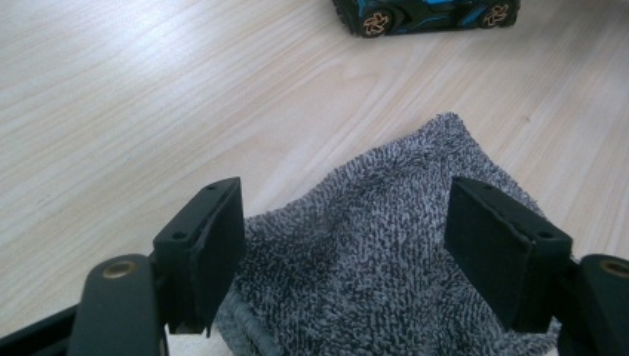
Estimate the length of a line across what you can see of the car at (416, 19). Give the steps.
Actual size ≈ 12.8 cm
Endpoints: (341, 19), (515, 19)
Size in the image = 515 - 341 = 174 px
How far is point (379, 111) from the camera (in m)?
0.190
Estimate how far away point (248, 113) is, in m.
0.182
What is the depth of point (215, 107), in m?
0.182
